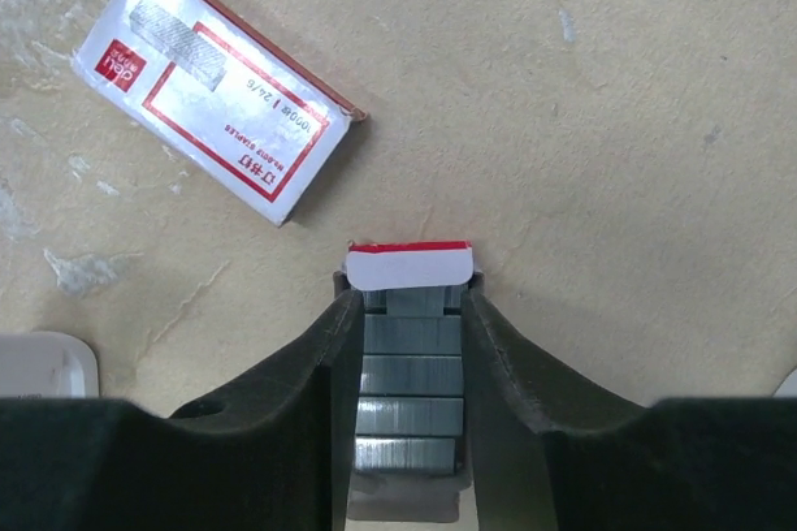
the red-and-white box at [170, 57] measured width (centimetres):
4
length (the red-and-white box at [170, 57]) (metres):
0.07
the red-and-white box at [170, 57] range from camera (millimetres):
146
